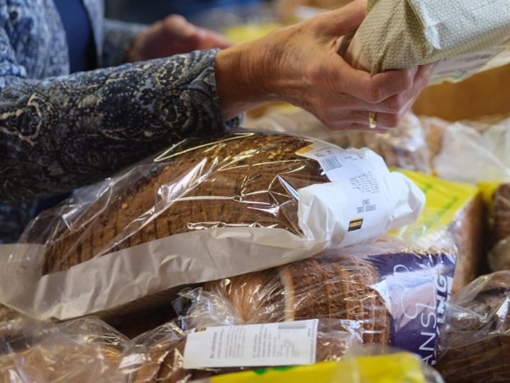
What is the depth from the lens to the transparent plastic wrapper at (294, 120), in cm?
130.4
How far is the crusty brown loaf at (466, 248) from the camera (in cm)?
115.4
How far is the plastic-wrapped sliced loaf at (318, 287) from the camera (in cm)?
85.7
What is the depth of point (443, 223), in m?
1.141
